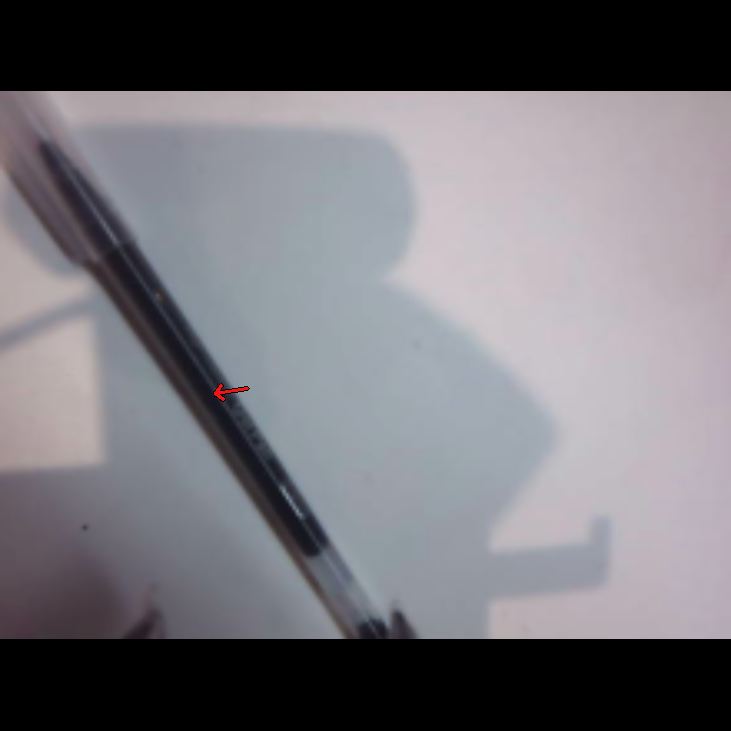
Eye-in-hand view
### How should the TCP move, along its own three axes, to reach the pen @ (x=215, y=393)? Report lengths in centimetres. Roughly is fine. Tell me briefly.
Should be 2 centimetres to the left, 2 centimetres up and 5 centimetres forward.

